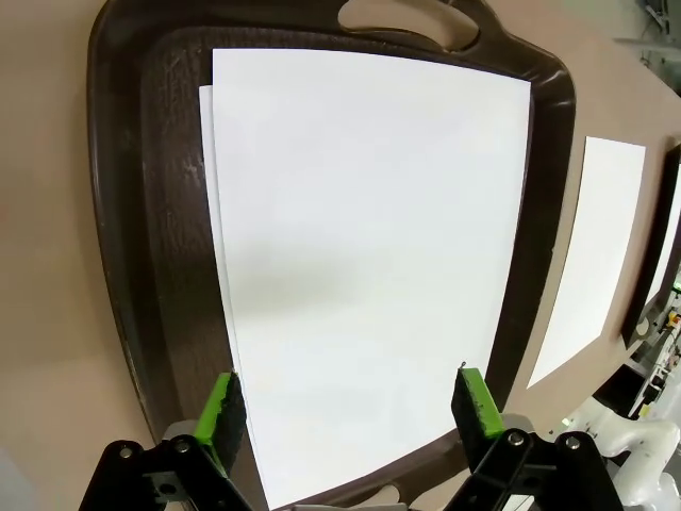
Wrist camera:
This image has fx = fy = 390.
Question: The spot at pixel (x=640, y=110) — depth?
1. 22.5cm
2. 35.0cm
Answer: 2

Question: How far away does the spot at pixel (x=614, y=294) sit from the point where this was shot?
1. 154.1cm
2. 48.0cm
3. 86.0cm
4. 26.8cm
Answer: 2

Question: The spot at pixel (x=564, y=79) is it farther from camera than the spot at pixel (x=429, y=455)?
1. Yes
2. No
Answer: 2

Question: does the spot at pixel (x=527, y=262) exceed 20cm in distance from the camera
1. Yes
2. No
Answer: 1

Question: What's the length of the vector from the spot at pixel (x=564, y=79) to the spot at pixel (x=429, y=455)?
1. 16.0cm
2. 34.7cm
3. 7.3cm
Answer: 2

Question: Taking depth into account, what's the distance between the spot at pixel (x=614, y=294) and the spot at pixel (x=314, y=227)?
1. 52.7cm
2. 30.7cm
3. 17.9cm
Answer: 1

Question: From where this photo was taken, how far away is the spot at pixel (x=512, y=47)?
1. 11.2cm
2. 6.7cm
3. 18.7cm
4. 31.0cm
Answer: 3

